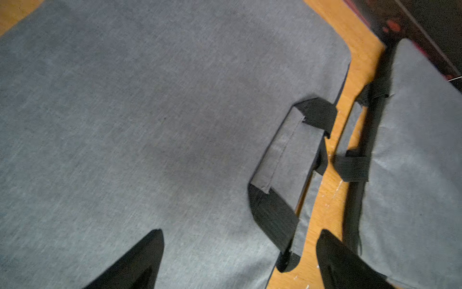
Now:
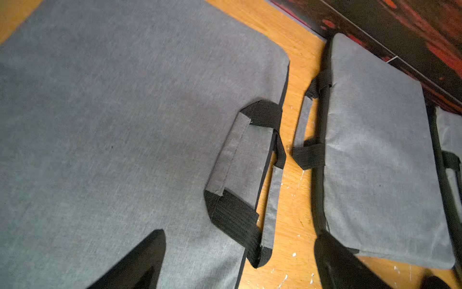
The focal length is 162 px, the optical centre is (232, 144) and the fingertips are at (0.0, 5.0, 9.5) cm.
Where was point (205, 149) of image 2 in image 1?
[255, 139]
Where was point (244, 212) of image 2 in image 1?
[286, 215]
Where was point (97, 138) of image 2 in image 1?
[151, 106]
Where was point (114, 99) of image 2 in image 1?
[172, 66]
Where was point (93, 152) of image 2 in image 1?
[146, 120]
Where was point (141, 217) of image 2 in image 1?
[185, 199]
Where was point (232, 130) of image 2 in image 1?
[283, 124]
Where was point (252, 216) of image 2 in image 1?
[293, 221]
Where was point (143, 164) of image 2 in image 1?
[193, 143]
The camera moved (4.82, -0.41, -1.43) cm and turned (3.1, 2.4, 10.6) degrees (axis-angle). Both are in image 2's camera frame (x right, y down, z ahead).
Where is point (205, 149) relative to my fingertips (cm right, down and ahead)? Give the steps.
Match in image 1: (255, 139)
Lens distortion: small
Corrected for the turn = (255, 139) rotated by (-3.1, -2.4, -10.6) degrees = (248, 144)
Shift in x = 248 - 205 = 43 px
Pixels from centre = 248 - 232 = 16 px
Depth = (focal length * move right - pixels from centre * move ahead) / shift = (162 * 4.82 - 16 * (-1.43)) / 43 = (780.84 - (-22.88)) / 43 = 803.72 / 43 = 18.7 cm
Right of the camera = (x - centre x) * depth / focal length = (205 - 232) * 18.7 / 162 = -3.1 cm
Down from the camera = (y - centre y) * depth / focal length = (149 - 144) * 18.7 / 162 = 0.6 cm
From the fingertips = (right, down, depth) - fingertips = (-3.1, 0.6, 18.7) - (0.0, 5.0, 9.5) = (-3.1, -4.4, 9.2) cm
Between the fingers? no
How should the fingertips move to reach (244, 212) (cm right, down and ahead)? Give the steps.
Match in image 1: (286, 215)
Lens distortion: small
Corrected for the turn = (286, 215) rotated by (-3.1, -2.4, -10.6) degrees = (293, 214)
Shift in x = 293 - 244 = 49 px
Pixels from centre = 293 - 232 = 61 px
Depth = (focal length * move right - pixels from centre * move ahead) / shift = (162 * 4.82 - 61 * (-1.43)) / 49 = (780.84 - (-87.23)) / 49 = 868.07 / 49 = 17.7 cm
Right of the camera ≈ 1.3 cm
Down from the camera ≈ 6.9 cm
From the fingertips = (right, down, depth) - fingertips = (1.3, 6.9, 17.7) - (0.0, 5.0, 9.5) = (1.3, 1.9, 8.2) cm
Between the fingers? no
